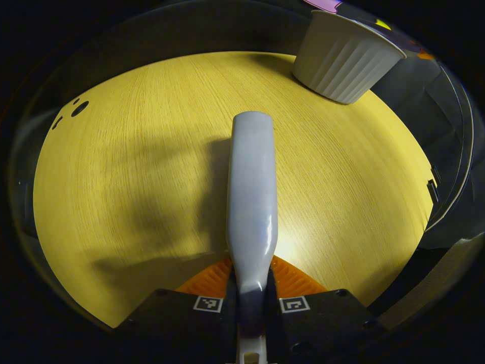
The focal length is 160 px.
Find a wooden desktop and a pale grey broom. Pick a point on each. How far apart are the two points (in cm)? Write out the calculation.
Wooden desktop: at (131, 167), depth ≈ 13.2 cm
Pale grey broom: at (252, 187), depth ≈ 9.4 cm
Difference across the image ≈ 12.6 cm
Depth difference = 13.2 - 9.4 = 3.8 cm
Total distance = sqrt(difference across the image^2 + depth difference^2) = sqrt(12.6^2 + 3.8^2) = 13.2 cm
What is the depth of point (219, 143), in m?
0.156
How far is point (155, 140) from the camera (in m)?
0.146
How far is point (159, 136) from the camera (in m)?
0.148
